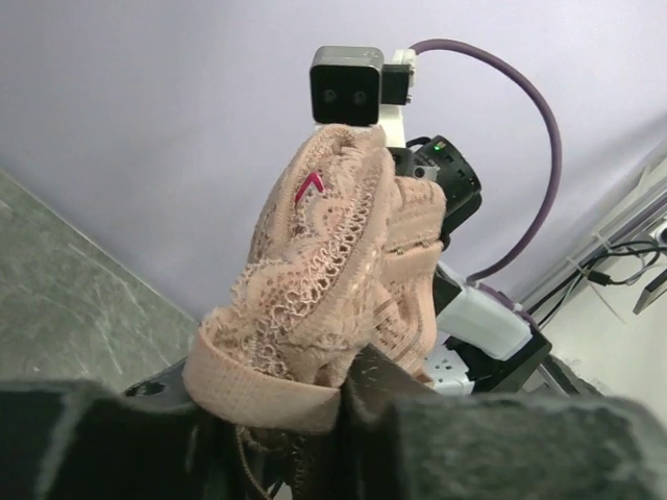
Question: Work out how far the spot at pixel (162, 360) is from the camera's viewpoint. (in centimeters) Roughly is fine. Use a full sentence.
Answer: From the lens, the spot at pixel (162, 360) is about 60 centimeters away.

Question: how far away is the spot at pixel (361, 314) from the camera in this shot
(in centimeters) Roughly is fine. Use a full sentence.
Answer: The distance from the camera to the spot at pixel (361, 314) is 9 centimeters.

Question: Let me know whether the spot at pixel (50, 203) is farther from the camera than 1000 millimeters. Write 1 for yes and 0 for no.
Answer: 0

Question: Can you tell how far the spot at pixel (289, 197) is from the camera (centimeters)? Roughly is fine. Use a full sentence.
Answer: The distance between the lens and the spot at pixel (289, 197) is 10 centimeters.

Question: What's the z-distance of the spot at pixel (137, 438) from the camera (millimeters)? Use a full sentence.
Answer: Relative to the camera, the spot at pixel (137, 438) sits at a depth of 39 millimeters.

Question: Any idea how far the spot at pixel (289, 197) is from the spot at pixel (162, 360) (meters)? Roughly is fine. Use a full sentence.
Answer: The direct distance between the spot at pixel (289, 197) and the spot at pixel (162, 360) works out to 0.57 meters.

